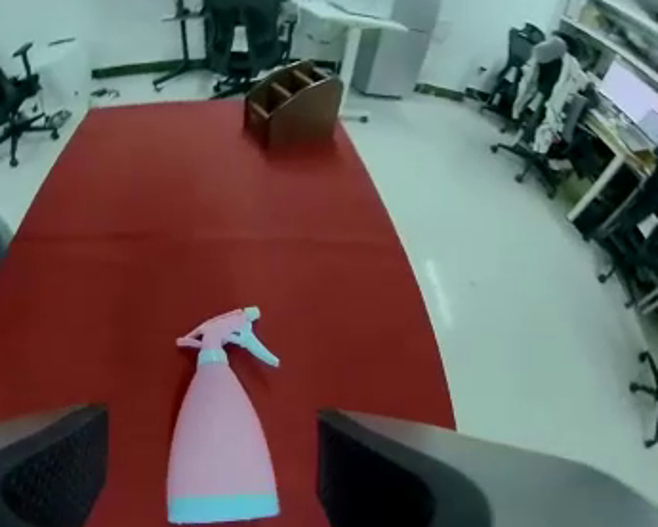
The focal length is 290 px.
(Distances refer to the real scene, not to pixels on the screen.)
Give me the direct distance from the spot at (x=210, y=92) to the spot at (x=296, y=373).

243.6cm.

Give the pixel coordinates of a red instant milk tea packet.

Not in frame.

Estimate how far from the lens the spot at (x=250, y=73) is.

158.0cm.

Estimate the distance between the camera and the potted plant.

No potted plant in view.

Of the two, the brown wooden box and the spot at (x=304, y=422), which is closest to the camera?

The spot at (x=304, y=422).

